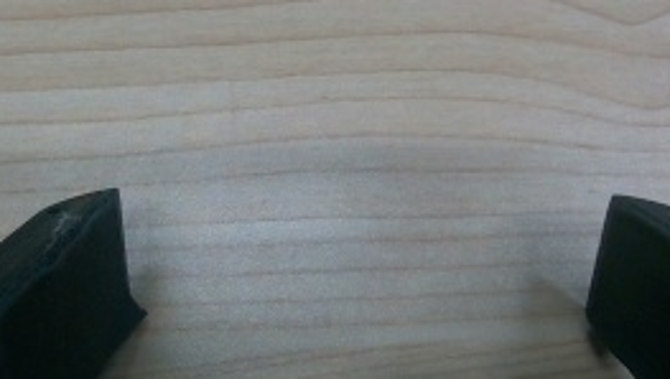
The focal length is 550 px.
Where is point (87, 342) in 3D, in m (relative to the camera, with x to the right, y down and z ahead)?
(-0.034, 0.021, 0.072)

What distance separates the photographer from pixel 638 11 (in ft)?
0.447

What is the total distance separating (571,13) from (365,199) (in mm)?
72

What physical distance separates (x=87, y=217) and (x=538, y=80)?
0.098 m

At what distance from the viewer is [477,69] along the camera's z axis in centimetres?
12.5

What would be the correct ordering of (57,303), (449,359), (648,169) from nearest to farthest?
(57,303) < (449,359) < (648,169)

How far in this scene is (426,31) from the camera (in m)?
0.130

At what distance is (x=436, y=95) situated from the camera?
0.398 ft

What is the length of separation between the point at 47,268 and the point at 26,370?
0.012 meters

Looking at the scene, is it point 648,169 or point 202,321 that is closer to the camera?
point 202,321

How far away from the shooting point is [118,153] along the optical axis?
0.110 meters

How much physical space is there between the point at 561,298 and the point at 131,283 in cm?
7.8

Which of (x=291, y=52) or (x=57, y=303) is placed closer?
(x=57, y=303)

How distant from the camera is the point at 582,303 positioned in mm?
102

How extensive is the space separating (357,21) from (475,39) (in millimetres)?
27

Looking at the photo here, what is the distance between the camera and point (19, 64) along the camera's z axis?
0.391 ft

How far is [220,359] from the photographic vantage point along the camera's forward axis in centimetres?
9.3

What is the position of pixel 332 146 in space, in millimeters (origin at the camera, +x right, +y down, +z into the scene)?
(-1, -9, 114)

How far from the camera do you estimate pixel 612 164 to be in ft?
0.379

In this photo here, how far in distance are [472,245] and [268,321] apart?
41mm

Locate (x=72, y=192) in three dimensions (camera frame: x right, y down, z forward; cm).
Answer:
(-5.2, 0.0, 10.6)

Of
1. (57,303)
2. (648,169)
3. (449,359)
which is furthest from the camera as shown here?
(648,169)

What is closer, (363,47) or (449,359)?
(449,359)
